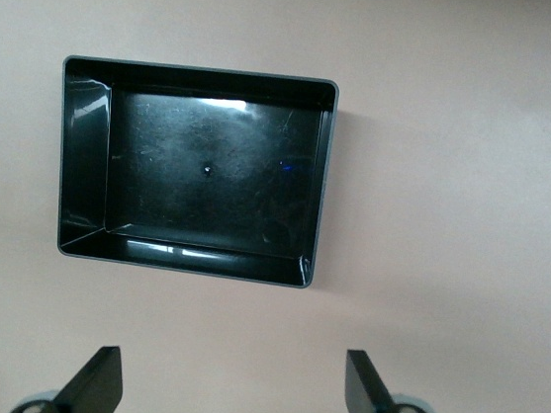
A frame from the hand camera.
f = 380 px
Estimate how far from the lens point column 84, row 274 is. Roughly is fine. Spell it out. fifty-eight centimetres
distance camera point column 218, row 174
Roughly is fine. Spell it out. fifty-five centimetres
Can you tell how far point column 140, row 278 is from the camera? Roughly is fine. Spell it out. fifty-seven centimetres
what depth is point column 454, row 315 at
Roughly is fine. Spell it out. fifty-five centimetres
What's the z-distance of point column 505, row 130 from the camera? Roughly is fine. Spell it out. fifty-two centimetres
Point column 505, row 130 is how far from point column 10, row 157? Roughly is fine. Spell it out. seventy-one centimetres
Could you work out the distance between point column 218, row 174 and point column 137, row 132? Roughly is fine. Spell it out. thirteen centimetres
